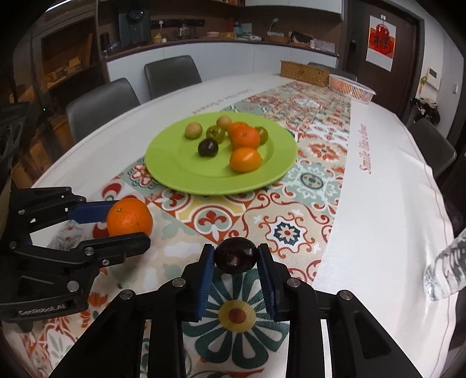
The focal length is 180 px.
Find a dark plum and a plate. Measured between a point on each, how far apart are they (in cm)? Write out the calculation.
Dark plum: at (235, 255), depth ~ 11.4 cm
Plate: at (181, 171), depth ~ 21.3 cm
Gap across the image ~ 9.8 cm
Depth gap = 21.3 - 11.4 = 9.9 cm
Straight-line distance = sqrt(gap across the image**2 + depth gap**2) = sqrt(9.8**2 + 9.9**2) = 13.9 cm
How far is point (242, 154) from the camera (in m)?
0.204
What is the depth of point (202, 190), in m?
0.181
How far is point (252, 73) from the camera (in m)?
0.813
